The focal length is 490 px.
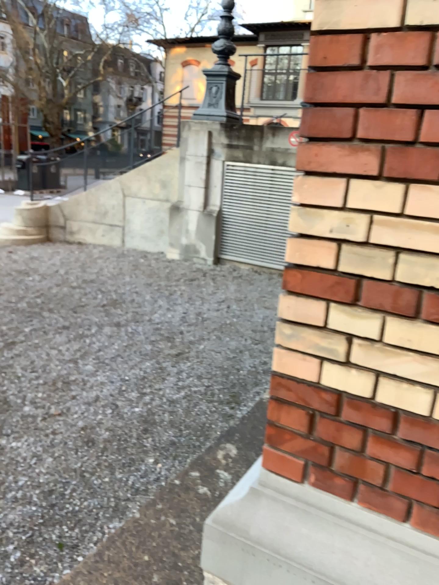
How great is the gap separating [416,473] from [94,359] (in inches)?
130

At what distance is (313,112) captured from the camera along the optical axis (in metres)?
1.07

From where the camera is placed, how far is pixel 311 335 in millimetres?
1170

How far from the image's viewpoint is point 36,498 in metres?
2.42

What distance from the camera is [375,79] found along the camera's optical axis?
988 mm

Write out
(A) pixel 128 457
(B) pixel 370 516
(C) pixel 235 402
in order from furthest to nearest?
1. (C) pixel 235 402
2. (A) pixel 128 457
3. (B) pixel 370 516

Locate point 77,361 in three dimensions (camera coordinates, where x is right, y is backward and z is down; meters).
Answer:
(-1.15, -4.00, 0.61)

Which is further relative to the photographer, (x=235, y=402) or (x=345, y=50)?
(x=235, y=402)

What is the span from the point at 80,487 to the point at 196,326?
256 cm

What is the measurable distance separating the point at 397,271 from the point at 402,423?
35cm

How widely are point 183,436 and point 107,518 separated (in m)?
0.81

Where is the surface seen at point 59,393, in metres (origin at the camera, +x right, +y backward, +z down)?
(-1.13, -3.46, 0.76)

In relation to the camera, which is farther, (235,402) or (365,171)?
(235,402)

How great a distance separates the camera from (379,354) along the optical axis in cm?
110

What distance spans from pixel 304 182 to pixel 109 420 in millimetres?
2490

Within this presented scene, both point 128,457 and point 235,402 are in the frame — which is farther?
point 235,402

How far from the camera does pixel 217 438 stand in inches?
119

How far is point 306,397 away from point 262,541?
0.40m

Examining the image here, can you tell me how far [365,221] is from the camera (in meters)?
1.05

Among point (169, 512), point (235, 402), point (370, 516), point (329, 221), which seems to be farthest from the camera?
point (235, 402)

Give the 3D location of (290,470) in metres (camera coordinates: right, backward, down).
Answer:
(0.19, -1.27, 0.48)

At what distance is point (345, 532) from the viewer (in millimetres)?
1204

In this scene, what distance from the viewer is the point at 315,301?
1146 millimetres
